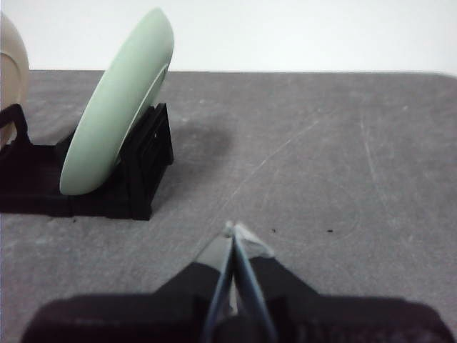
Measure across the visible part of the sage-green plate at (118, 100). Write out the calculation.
Physical size ≈ 17.7 cm
Edges: (65, 194), (168, 22)
Apparent size = √((168 − 65)² + (194 − 22)²) = 200 px
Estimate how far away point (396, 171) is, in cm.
38.8
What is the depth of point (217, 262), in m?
0.097
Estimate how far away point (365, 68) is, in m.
0.723
